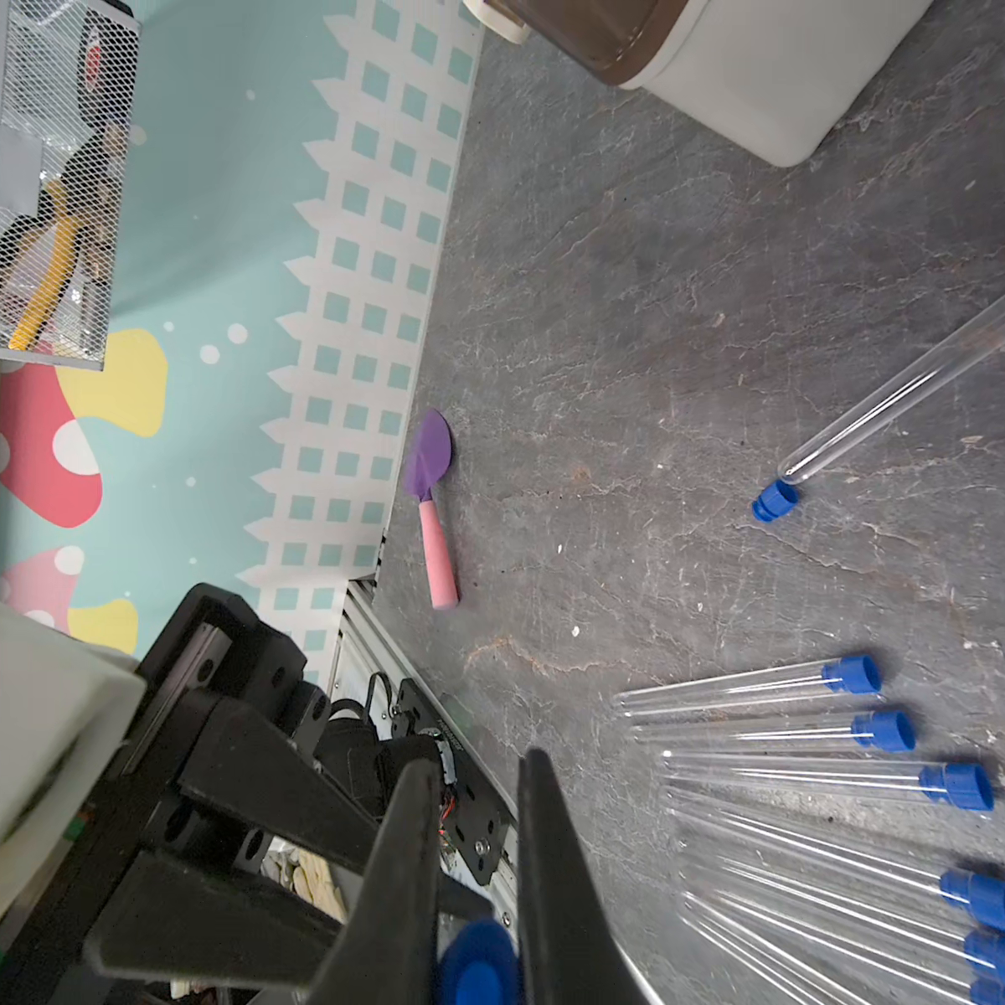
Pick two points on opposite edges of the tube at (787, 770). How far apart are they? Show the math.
Actual span ≈ 15.8 cm
Edges: (661, 759), (991, 789)
Span in the image = sqrt((991 - 661)^2 + (789 - 759)^2) = 331 px
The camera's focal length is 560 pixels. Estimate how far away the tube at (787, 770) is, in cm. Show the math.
Distance from the camera = focal length * actual span / span in the image = 560 * 15.8 / 331 = 26.7 cm
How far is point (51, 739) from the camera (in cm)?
7.3
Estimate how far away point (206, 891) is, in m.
0.123
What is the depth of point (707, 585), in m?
0.333
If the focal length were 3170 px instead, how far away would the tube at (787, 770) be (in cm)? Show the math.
Distance from the camera = focal length * actual span / span in the image = 3170 * 15.8 / 331 = 151.3 cm
